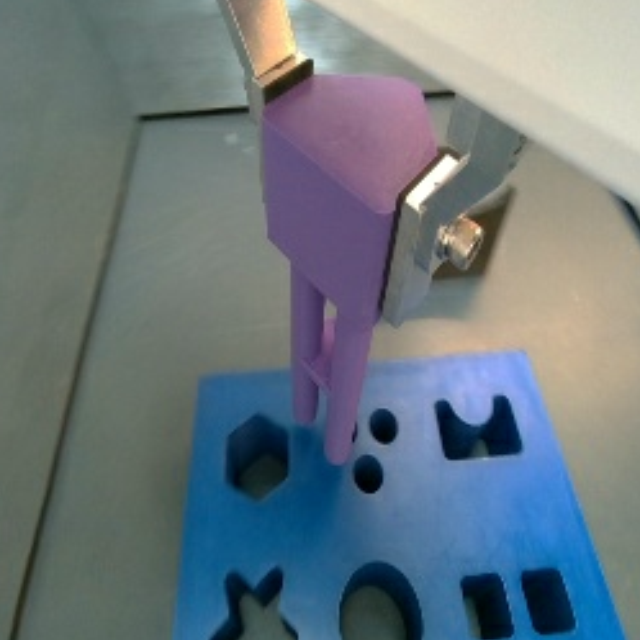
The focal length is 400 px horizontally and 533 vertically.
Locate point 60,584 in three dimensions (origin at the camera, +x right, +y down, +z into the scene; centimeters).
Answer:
(-17.0, 13.0, 25.9)

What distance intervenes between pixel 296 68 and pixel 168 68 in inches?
16.81

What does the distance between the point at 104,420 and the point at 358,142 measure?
27.4 centimetres

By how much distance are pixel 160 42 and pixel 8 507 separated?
1.331 ft

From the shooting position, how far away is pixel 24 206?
33.0 centimetres

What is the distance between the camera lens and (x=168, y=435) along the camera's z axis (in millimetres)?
307

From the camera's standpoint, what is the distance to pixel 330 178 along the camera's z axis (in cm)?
13.5

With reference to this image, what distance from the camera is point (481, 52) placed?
70 millimetres

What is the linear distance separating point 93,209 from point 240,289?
170 millimetres

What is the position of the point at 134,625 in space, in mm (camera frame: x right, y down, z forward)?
(-116, 144, 248)

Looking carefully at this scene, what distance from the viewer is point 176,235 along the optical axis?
40.7cm

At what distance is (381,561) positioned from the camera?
0.22 m

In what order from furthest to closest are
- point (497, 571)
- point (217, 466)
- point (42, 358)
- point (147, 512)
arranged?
point (42, 358)
point (147, 512)
point (217, 466)
point (497, 571)

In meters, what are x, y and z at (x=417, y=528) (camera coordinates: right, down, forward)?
(0.055, 0.088, 0.228)

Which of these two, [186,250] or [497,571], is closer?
[497,571]

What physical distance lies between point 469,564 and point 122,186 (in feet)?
1.42

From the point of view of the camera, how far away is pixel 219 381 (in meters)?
0.27

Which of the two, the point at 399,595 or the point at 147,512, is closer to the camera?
the point at 399,595

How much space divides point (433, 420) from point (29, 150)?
14.76 inches

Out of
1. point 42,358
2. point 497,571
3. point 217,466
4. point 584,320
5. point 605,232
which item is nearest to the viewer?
point 497,571

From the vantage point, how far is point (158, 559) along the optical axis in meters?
0.27

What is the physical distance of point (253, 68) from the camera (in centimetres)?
12.9
